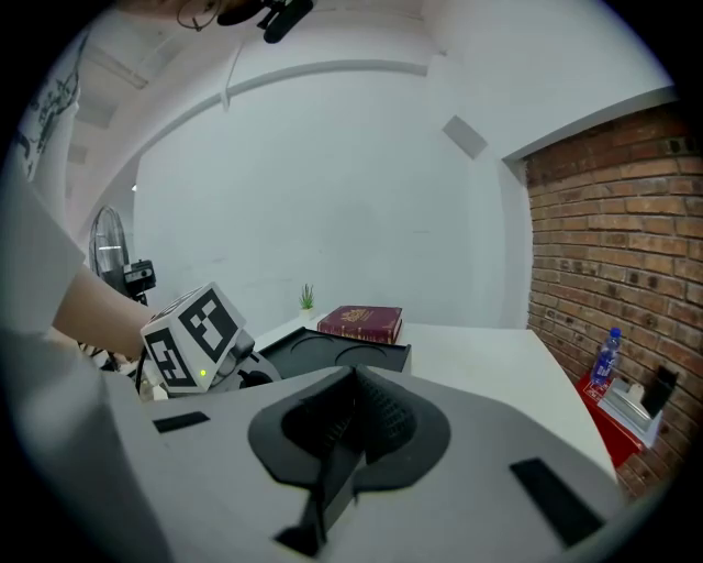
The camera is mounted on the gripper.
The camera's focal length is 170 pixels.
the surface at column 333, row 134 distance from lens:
29.2 inches
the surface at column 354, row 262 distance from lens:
33.7 inches
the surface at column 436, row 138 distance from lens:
29.3 inches
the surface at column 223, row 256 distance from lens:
33.2 inches
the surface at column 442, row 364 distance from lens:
13.4 inches
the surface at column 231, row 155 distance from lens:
29.1 inches
